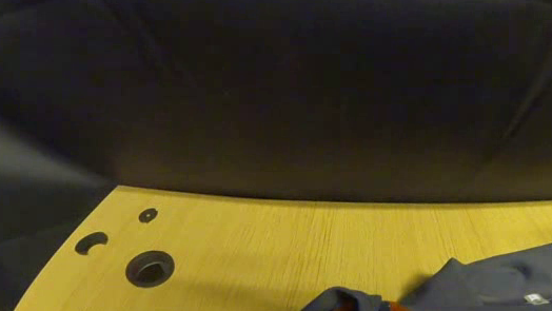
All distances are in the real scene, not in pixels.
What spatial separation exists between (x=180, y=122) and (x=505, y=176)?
31.2 cm

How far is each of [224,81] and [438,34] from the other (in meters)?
0.16

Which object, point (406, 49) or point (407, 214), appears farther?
point (407, 214)

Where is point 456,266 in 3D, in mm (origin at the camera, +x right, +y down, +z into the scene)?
(137, 102, 225)

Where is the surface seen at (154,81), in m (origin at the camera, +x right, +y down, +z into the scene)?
(-0.105, -0.067, 0.266)

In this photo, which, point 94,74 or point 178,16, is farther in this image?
point 94,74

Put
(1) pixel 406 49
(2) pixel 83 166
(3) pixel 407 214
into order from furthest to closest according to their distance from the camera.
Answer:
(2) pixel 83 166, (3) pixel 407 214, (1) pixel 406 49

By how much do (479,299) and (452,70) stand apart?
20.3 centimetres

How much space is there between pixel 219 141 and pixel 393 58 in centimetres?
17.2

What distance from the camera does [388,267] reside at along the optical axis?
27.1cm

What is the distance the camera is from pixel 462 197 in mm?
307

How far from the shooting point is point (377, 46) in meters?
0.21

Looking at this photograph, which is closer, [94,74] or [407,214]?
[94,74]

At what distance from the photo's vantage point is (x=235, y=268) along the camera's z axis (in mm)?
294

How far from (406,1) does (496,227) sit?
265 mm

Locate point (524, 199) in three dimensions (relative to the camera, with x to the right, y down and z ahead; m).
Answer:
(0.268, 0.058, 0.295)

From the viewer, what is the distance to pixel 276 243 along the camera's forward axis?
318mm

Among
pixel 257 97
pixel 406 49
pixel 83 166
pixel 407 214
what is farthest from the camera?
pixel 83 166

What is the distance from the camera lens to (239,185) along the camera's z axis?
1.162ft

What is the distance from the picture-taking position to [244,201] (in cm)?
37.7

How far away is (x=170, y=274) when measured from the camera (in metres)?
0.29

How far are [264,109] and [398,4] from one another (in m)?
0.14

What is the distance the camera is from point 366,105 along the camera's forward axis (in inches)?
9.63
